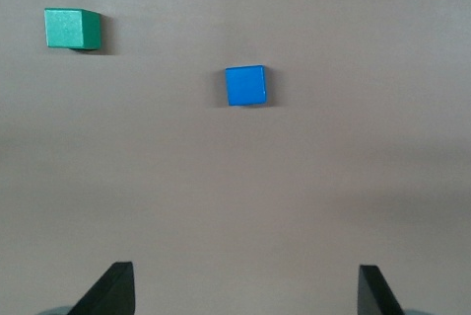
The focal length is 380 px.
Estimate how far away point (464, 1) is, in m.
0.526
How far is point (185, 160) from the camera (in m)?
0.573
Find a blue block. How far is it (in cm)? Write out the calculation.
Pixel: (245, 79)
Edges: (244, 67), (247, 105)
Span in the image = √((247 − 244)² + (105 − 67)²) = 38 px
Actual span ≈ 5.0 cm
Distance = focal length × actual span ÷ span in the image = 380 × 5.0 ÷ 38 = 50.0 cm
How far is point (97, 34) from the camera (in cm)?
52.7
